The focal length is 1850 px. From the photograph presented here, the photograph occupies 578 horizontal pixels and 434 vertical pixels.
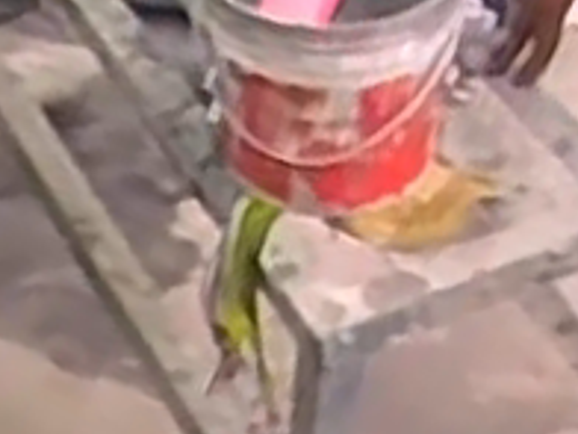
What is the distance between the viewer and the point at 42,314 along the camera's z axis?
2192mm

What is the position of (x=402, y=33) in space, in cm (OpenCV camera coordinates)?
(7.9, -12.6, 128.8)

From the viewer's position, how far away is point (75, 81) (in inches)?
97.64

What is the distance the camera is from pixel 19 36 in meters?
2.487

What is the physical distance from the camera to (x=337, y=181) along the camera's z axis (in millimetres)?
1397

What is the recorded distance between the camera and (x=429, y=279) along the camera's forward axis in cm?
134.0

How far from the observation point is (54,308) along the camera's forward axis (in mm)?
2182

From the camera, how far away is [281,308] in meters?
1.364

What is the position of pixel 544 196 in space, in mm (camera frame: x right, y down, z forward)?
(192, -16, 1391)

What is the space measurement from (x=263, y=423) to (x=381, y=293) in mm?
177

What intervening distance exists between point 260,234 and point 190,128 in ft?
0.439

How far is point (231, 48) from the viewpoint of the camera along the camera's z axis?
4.355 feet

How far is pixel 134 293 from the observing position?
1.760 meters

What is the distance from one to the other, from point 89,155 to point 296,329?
3.156 ft

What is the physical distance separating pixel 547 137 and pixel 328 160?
7.21 inches

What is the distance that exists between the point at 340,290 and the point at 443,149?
0.542 ft

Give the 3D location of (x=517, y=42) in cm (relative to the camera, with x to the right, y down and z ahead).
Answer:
(18.8, -14.3, 152.3)
